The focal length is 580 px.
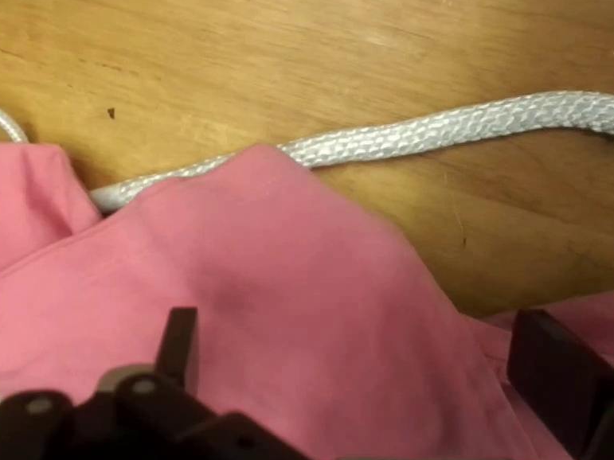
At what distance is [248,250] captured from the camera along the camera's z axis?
20.7cm

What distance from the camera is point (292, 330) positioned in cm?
20.8

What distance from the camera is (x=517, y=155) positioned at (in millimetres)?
239

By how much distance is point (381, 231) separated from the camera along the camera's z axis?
8.19 inches

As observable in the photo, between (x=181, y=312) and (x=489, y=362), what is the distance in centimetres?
11.1

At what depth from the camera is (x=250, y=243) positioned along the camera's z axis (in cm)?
20.8

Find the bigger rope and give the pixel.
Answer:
(420, 134)

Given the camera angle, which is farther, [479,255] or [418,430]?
[479,255]

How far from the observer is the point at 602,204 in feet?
0.786

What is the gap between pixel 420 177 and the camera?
0.796 ft

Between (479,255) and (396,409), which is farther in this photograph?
(479,255)

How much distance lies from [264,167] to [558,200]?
0.118m

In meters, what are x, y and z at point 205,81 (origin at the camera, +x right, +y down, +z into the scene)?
(-0.043, -0.062, 0.243)

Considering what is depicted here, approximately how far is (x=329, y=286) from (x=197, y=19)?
0.407ft

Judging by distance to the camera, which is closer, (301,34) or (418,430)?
(418,430)

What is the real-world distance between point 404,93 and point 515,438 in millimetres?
133

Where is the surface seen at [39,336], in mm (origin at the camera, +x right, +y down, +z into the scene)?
(-101, 40, 212)

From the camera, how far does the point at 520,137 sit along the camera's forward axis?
9.40 inches
